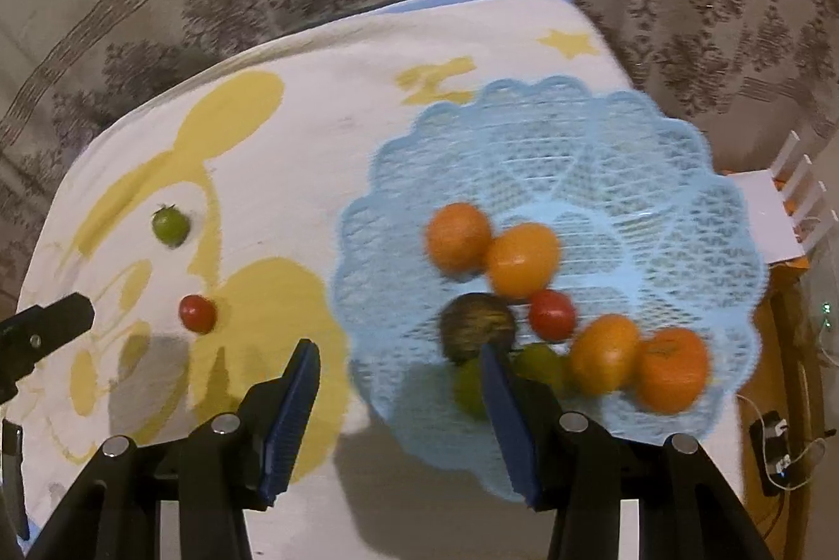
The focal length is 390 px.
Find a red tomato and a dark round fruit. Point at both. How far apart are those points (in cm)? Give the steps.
Red tomato: at (552, 315), depth ≈ 17.5 cm
Dark round fruit: at (476, 328), depth ≈ 18.0 cm
Gap in the image plane ≈ 3.7 cm
Depth gap = 18.0 − 17.5 = 0.5 cm
Distance = √(gap in the image plane² + depth gap²) = √(3.7² + 0.5²) = 3.7 cm
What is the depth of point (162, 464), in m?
0.065
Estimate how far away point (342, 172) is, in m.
0.287
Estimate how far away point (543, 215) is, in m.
0.223
